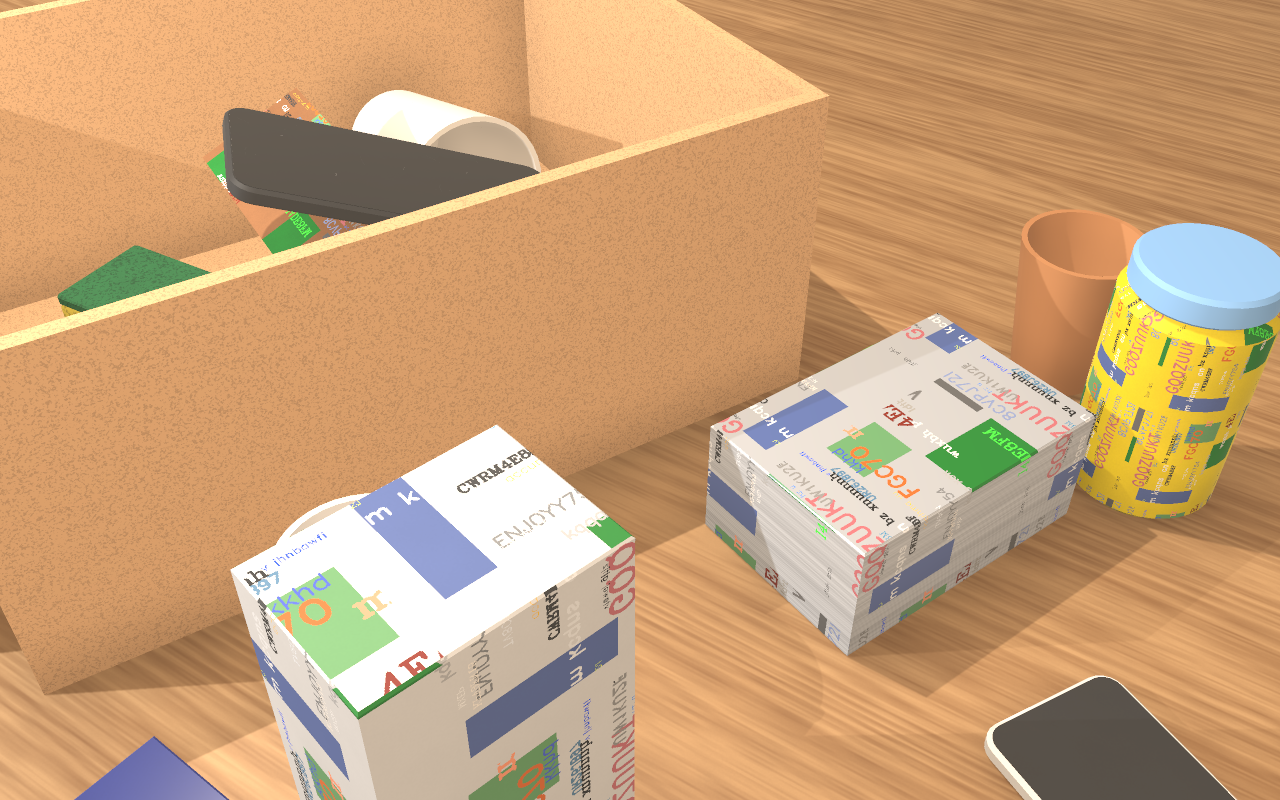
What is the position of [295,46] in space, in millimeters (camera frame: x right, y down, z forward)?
(-203, -208, 739)

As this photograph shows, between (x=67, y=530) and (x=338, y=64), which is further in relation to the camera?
(x=338, y=64)

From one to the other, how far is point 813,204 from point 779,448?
137 millimetres

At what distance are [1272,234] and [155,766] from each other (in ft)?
2.37

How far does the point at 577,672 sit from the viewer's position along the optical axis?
381mm

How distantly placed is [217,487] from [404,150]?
194 mm

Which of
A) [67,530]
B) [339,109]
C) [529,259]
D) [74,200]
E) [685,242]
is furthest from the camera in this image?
[339,109]

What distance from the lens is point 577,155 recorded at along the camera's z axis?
0.81 m

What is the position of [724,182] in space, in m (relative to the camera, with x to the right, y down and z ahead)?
(0.039, -0.100, 0.578)

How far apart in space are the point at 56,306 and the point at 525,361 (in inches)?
13.21

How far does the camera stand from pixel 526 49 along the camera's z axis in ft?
2.71

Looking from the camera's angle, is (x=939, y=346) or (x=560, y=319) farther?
(x=939, y=346)

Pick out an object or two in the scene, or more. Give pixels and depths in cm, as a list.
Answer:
- jar (1177, 367): 54.9 cm
- phone (346, 169): 57.8 cm

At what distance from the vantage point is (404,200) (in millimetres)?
575

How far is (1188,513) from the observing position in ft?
1.99

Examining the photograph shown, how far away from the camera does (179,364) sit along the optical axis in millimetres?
476

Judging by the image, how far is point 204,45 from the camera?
71.0cm

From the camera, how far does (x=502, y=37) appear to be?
2.661ft
